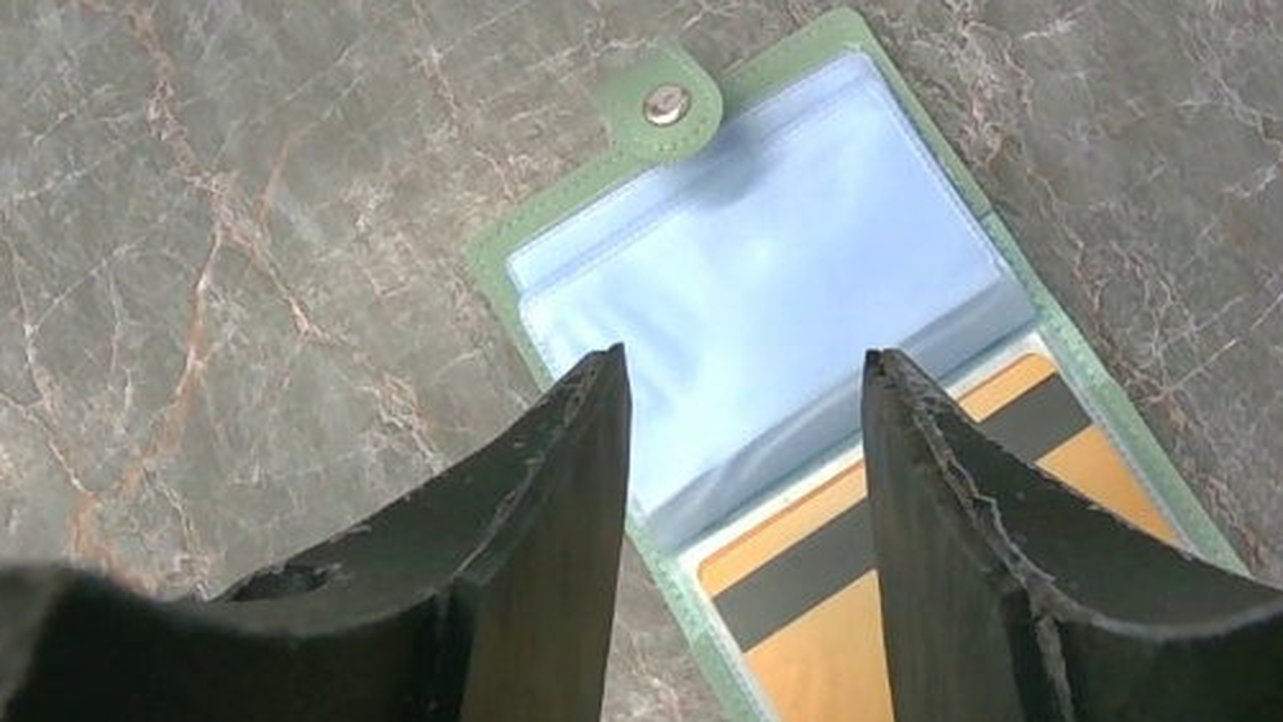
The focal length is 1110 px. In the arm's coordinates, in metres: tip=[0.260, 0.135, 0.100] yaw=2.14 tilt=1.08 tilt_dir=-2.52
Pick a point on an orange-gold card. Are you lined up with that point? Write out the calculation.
Orange-gold card: pixel (790, 656)
Spot straight below the gripper: (781, 403)
Gap right in the picture ~ 0.001 m
Gap up in the picture ~ -0.050 m
Picture right, in the arm's axes = (cos(yaw), sin(yaw)) = (cos(2.14), sin(2.14)) = (-0.539, 0.842)
Picture up, in the arm's axes = (-sin(yaw), cos(yaw)) = (-0.842, -0.539)
Move = gap right * picture right + gap up * picture up = 0.001 * (-0.539, 0.842) + (-0.050) * (-0.842, -0.539) = (0.042, 0.028) m
New position = tip + move = (0.260, 0.135) + (0.042, 0.028) = (0.302, 0.163) m
Distance to move = sqrt(0.042**2 + 0.028**2) = 0.050 m
Lined up (within 0.02 m)? 0.050 >= 0.02, so no
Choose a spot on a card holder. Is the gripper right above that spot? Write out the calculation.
Card holder: pixel (802, 244)
Spot straight below the gripper: (781, 403)
Gap right in the picture ~ 0.004 m
Gap up in the picture ~ 0.033 m
Picture right, in the arm's axes = (cos(yaw), sin(yaw)) = (cos(2.14), sin(2.14)) = (-0.539, 0.842)
Picture up, in the arm's axes = (-sin(yaw), cos(yaw)) = (-0.842, -0.539)
Move = gap right * picture right + gap up * picture up = 0.004 * (-0.539, 0.842) + 0.033 * (-0.842, -0.539) = (-0.030, -0.014) m
New position = tip + move = (0.260, 0.135) + (-0.030, -0.014) = (0.230, 0.121) m
Distance to move = sqrt((-0.030)**2 + (-0.014)**2) = 0.033 m
Lined up (within 0.02 m)? 0.033 >= 0.02, so no
